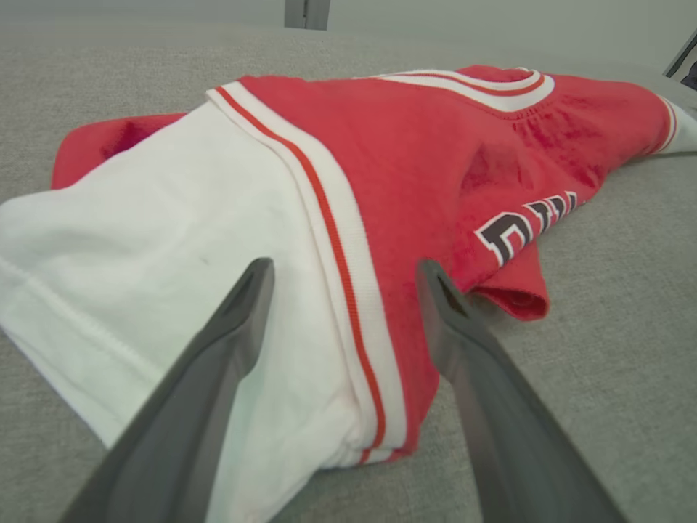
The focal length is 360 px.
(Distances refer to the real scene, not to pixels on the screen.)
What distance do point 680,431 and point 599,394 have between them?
0.123ft

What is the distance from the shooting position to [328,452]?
98 millimetres

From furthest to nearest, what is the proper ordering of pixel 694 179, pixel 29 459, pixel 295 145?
1. pixel 694 179
2. pixel 295 145
3. pixel 29 459

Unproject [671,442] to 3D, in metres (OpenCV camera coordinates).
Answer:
(0.126, 0.070, 0.138)

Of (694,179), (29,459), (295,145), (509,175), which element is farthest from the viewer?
(694,179)

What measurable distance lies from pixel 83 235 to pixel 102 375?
4.5 centimetres

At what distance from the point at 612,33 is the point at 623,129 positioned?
0.839m

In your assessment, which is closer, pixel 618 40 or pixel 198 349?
pixel 198 349

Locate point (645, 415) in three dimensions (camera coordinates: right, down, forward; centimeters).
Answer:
(11.7, 6.1, 14.1)

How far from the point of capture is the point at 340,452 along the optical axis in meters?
0.101

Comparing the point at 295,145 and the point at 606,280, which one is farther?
the point at 606,280

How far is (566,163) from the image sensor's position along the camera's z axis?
198 millimetres

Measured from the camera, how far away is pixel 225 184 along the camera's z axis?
12.6 centimetres

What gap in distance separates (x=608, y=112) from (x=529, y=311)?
16.1 cm

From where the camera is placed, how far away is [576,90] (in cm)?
21.6

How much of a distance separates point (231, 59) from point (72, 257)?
0.637 ft

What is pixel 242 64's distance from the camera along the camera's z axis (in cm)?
24.0

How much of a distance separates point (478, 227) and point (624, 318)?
0.088 m

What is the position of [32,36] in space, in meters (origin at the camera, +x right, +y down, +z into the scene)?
(-0.220, -0.157, 0.223)

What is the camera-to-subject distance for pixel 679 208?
9.08 inches

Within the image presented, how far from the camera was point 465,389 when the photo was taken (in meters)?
0.076

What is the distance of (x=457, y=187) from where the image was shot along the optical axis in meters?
0.142
